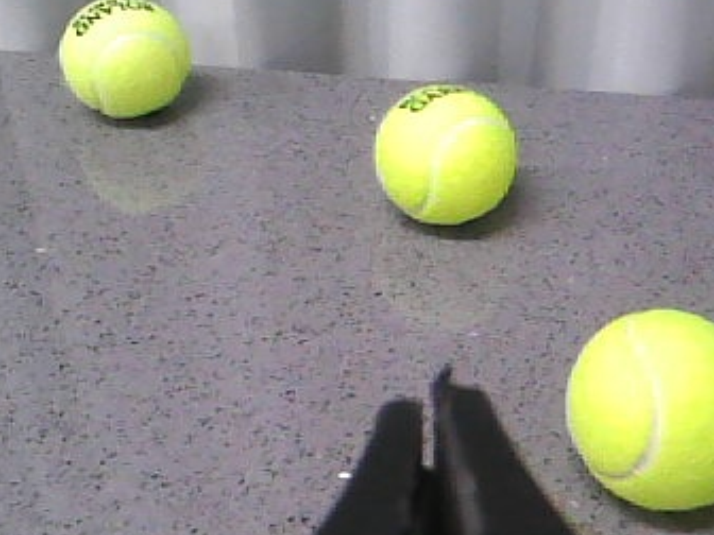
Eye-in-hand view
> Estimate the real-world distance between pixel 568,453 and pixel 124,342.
Approximately 18.5 cm.
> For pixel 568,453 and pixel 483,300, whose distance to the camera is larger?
Farther: pixel 483,300
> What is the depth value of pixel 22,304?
It's roughly 46.3 cm from the lens.
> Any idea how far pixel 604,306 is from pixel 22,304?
Straight line: 25.2 cm.
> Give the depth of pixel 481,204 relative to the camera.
I'd say 48.0 cm.
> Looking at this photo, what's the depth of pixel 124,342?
Close to 44.1 cm.
